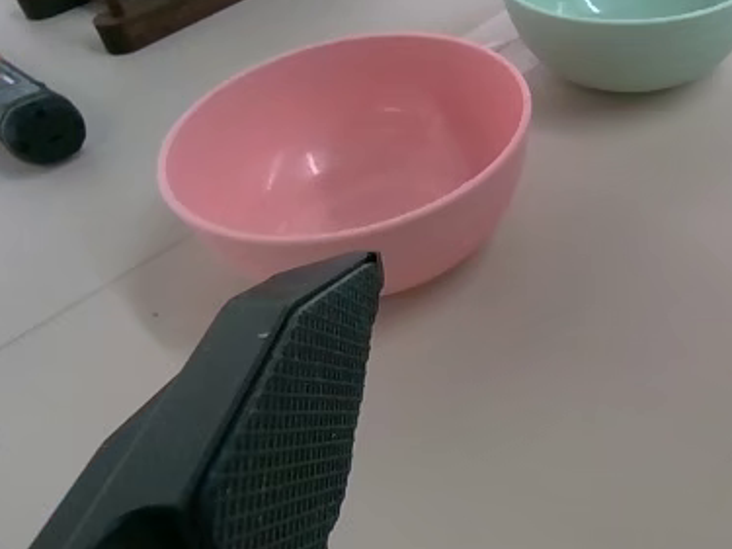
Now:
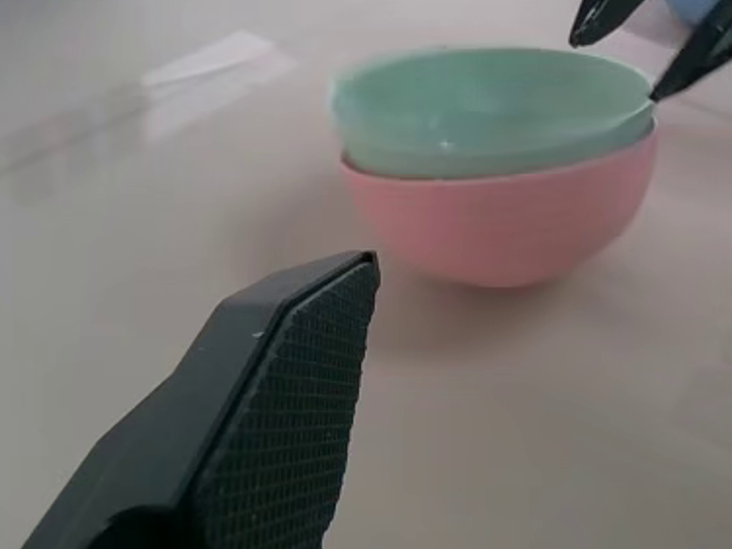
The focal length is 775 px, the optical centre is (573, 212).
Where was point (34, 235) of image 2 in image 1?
[356, 218]
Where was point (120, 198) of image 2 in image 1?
[429, 179]
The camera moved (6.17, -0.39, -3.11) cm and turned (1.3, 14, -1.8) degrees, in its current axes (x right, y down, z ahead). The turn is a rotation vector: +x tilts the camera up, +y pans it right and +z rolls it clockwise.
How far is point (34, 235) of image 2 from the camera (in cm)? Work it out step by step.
In image 1: (356, 218)
Lens distortion: too large to triangulate
Depth ≈ 32.0 cm
